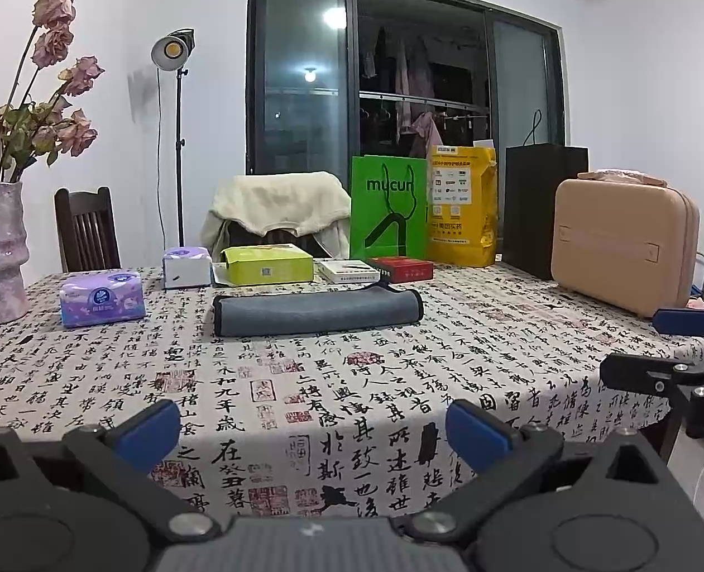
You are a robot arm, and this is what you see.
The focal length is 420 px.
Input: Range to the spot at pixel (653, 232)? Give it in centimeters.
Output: 57.0 cm.
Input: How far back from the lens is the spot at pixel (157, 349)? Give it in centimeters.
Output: 47.2 cm.
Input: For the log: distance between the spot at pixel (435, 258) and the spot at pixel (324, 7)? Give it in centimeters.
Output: 202.9 cm.
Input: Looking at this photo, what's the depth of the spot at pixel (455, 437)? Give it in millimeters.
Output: 133 mm.
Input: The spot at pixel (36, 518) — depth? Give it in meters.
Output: 0.045 m.
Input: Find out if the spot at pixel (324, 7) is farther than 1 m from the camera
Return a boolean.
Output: True
